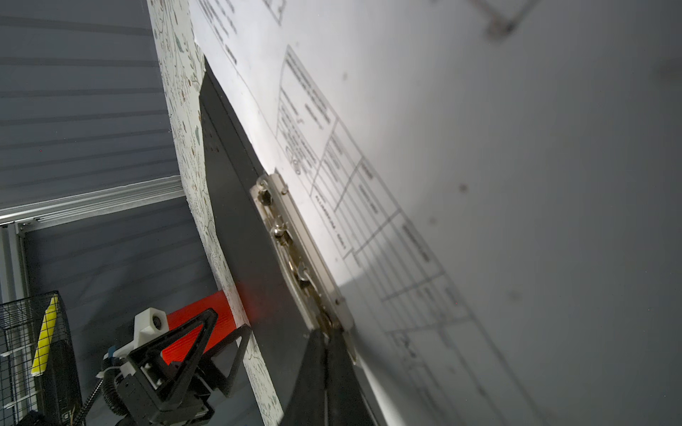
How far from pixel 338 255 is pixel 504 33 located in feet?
0.217

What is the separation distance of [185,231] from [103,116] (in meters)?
0.334

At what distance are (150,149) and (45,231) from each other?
0.312 metres

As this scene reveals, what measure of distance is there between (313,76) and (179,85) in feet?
1.031

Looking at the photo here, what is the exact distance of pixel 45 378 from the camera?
0.393 metres

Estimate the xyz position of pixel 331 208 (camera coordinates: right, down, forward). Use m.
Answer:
(0.001, 0.000, 0.077)

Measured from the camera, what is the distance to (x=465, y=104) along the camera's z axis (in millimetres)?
39

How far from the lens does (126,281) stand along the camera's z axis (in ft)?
2.008

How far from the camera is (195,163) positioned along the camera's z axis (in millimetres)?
370

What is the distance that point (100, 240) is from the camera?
62.6cm

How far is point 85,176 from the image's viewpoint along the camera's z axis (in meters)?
0.583

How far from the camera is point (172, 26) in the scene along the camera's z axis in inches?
9.38

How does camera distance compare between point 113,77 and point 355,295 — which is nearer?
point 355,295

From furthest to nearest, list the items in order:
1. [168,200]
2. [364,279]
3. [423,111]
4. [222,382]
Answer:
[168,200], [222,382], [364,279], [423,111]

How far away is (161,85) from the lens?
1.609ft

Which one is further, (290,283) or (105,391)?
(105,391)

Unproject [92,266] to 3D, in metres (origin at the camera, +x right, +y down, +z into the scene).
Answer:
(-0.591, 0.138, 0.597)

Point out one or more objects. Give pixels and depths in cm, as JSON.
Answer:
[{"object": "metal clip", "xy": [295, 254], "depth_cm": 10.4}]
